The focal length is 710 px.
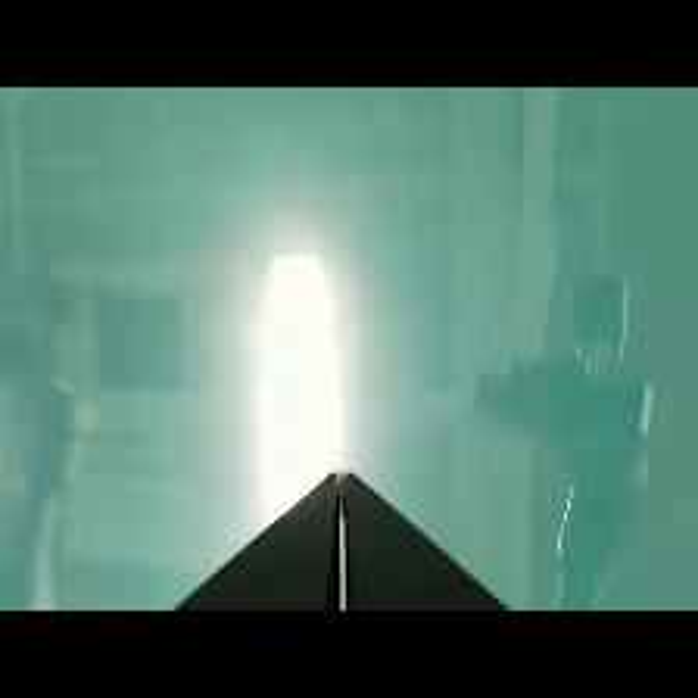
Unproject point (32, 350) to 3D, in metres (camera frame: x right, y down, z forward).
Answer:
(-0.153, -0.021, 0.405)

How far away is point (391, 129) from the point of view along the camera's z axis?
1.089ft

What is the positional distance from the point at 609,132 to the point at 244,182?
16.8 centimetres

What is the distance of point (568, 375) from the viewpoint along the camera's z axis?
12.61 inches

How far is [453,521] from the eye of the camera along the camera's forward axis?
0.345 meters

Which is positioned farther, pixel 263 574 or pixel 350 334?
pixel 350 334

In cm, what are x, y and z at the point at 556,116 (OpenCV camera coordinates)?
(10.9, -11.7, 30.8)

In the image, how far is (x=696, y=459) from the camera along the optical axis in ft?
1.009

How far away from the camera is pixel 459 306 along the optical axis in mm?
332

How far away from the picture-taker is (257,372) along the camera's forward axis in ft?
1.205

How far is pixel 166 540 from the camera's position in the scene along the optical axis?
39.8 cm

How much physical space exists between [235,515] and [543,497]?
0.157 m

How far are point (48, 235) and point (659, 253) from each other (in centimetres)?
30.7

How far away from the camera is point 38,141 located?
1.278 ft

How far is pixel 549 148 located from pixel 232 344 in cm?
17.5

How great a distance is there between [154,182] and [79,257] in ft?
0.198

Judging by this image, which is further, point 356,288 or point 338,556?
point 356,288

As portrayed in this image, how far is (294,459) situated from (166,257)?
126 millimetres

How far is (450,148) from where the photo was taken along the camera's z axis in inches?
12.76

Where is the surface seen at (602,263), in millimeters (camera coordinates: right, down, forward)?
(130, -54, 310)
